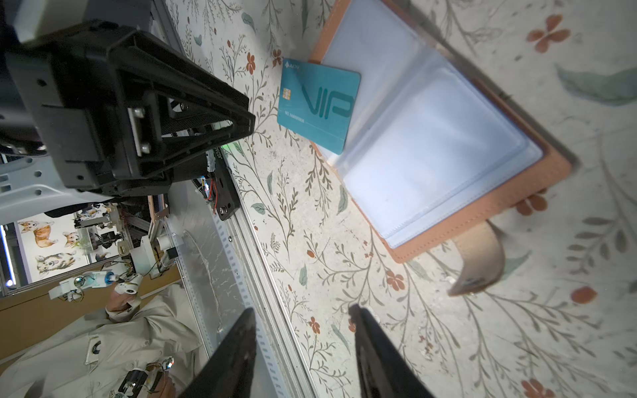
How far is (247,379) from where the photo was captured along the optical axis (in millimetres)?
82

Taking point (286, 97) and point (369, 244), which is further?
point (286, 97)

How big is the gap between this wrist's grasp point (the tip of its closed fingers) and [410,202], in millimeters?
94

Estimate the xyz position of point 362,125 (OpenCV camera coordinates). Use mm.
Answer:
(39, -47, 160)

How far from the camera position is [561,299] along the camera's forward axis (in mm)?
111

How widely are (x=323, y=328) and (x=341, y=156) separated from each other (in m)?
0.18

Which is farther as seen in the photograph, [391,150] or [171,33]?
[171,33]

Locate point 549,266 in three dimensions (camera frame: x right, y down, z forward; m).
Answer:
(0.120, 0.033, 0.111)

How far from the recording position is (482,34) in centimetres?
11.1

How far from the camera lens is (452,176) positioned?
0.13 metres

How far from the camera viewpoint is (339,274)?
216 millimetres

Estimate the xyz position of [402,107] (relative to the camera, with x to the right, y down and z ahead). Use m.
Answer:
(0.059, -0.051, 0.140)

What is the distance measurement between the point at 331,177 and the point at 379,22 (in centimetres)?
10.8

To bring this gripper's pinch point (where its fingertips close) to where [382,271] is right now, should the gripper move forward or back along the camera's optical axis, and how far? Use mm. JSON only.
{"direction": "forward", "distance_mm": 85}

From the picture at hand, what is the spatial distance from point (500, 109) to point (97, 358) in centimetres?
112.7

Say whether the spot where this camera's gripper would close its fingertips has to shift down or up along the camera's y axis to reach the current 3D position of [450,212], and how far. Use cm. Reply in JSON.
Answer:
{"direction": "up", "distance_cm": 4.1}

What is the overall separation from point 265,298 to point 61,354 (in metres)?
0.85

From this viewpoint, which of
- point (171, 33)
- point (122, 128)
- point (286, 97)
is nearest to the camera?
point (122, 128)

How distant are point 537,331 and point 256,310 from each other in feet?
1.11

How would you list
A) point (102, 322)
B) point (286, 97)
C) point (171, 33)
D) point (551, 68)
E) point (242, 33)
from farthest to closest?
point (102, 322) → point (171, 33) → point (242, 33) → point (286, 97) → point (551, 68)

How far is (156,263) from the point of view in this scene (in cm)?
86.5

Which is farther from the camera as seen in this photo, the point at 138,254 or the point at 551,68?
the point at 138,254

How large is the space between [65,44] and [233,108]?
0.268 ft

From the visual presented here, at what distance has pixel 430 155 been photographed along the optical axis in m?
0.13

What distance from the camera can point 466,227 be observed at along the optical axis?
128mm

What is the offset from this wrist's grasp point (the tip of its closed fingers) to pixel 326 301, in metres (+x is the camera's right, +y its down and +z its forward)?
(0.019, 0.056, 0.143)

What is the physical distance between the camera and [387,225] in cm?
16.0
